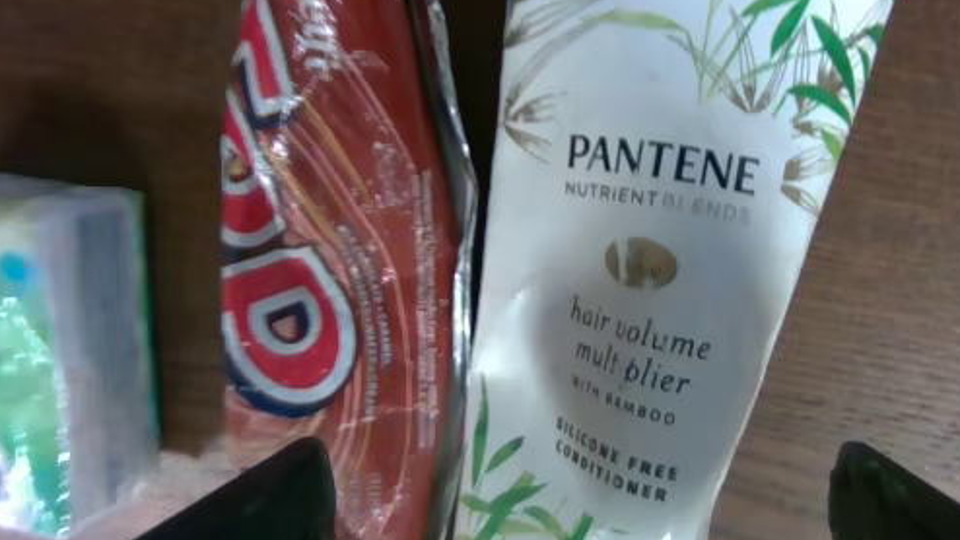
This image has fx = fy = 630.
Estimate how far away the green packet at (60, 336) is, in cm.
12.9
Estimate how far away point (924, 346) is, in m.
0.129
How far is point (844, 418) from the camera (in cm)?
13.4
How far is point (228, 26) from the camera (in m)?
0.137
